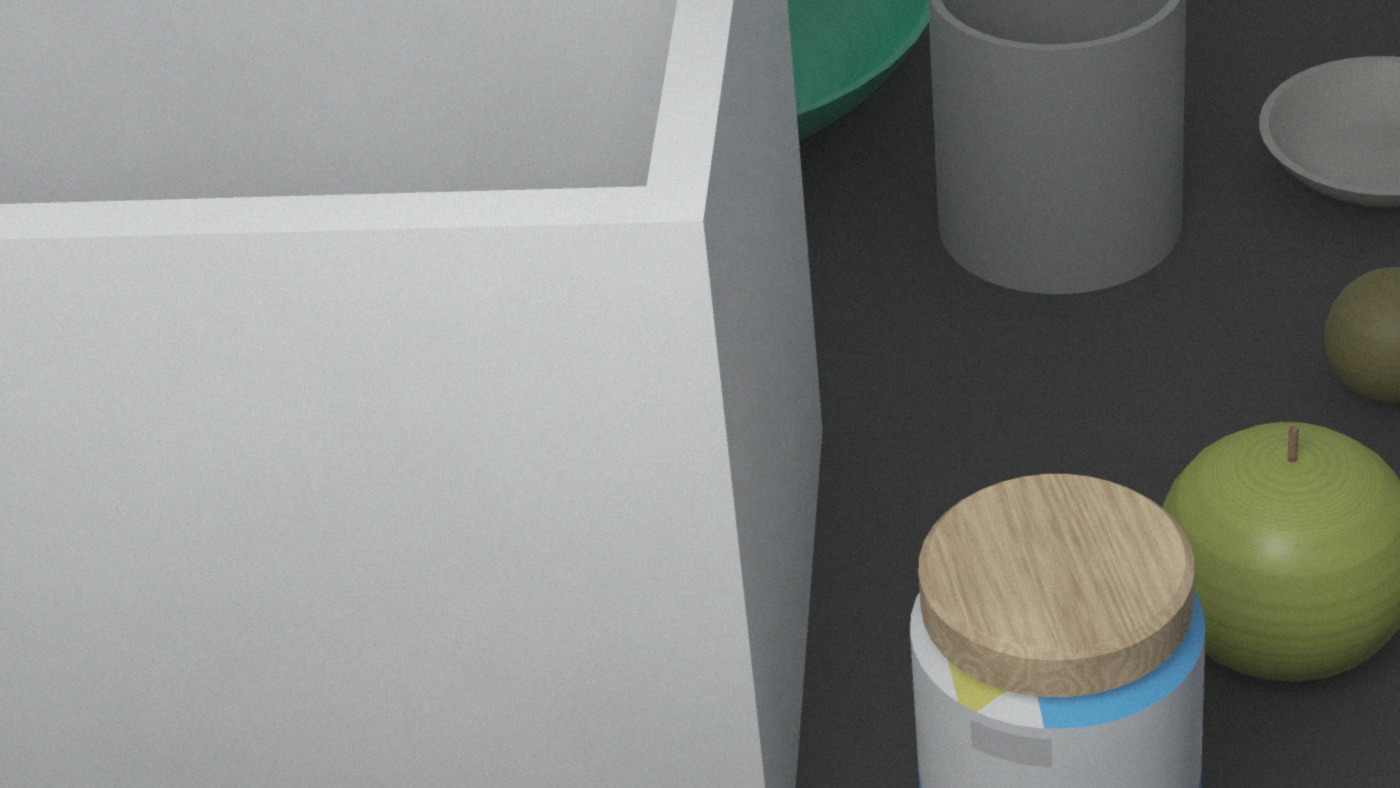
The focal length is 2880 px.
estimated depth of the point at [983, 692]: 63 cm.
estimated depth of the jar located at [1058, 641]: 61 cm.
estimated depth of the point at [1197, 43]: 100 cm.
